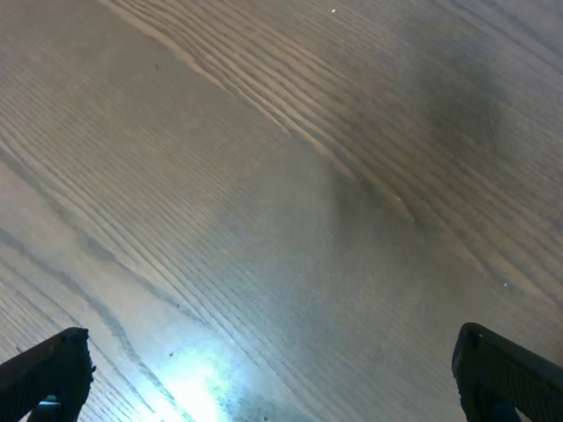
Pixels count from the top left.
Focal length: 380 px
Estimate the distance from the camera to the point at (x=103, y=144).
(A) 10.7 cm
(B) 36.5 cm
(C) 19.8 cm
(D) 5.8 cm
(B)
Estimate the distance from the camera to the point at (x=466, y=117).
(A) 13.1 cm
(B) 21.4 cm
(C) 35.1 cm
(C)
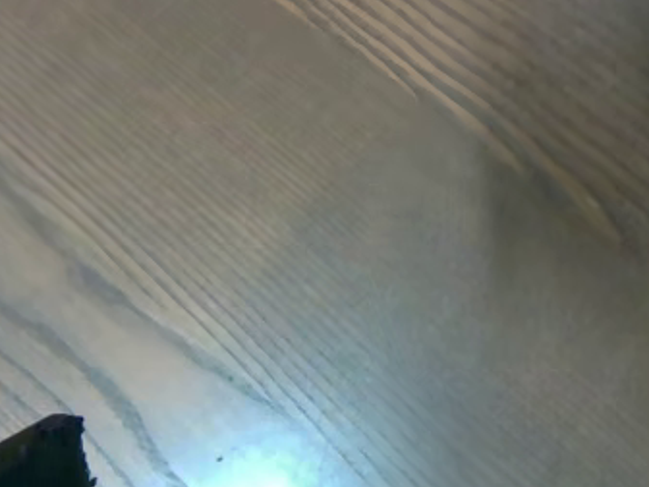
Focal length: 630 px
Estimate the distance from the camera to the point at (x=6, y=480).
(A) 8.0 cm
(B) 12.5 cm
(A)
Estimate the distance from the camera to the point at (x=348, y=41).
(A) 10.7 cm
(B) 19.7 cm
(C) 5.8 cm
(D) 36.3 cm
(D)
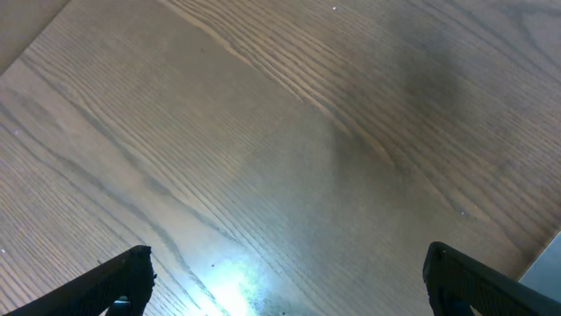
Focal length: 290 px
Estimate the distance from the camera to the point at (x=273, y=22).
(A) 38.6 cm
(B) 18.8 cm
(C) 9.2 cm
(A)
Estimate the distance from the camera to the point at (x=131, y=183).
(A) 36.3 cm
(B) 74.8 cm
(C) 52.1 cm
(A)
